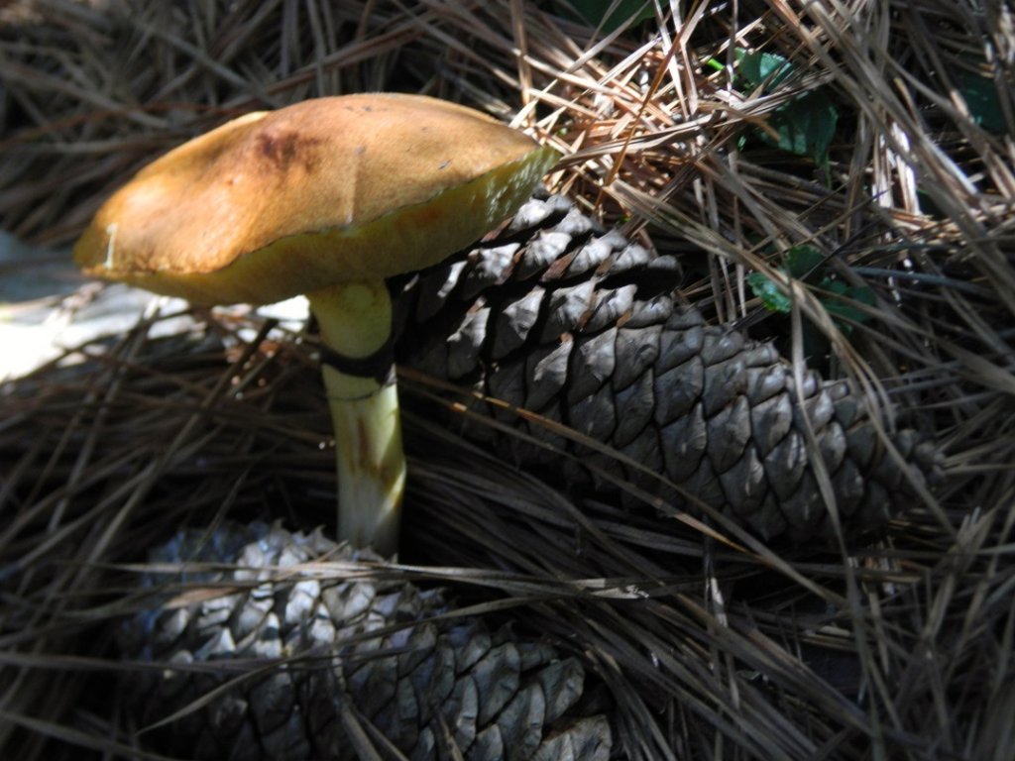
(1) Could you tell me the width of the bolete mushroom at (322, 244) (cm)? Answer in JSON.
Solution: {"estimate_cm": 7.9}
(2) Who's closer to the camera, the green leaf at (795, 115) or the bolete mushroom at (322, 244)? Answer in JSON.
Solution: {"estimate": "bolete mushroom"}
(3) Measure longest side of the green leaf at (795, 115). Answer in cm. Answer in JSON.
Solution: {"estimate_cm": 2.9}
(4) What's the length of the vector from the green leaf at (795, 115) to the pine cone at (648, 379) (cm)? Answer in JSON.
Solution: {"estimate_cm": 6.4}
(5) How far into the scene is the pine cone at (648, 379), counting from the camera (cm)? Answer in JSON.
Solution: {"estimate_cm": 23.9}
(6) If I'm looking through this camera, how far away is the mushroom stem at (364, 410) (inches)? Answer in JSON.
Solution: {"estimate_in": 10.1}
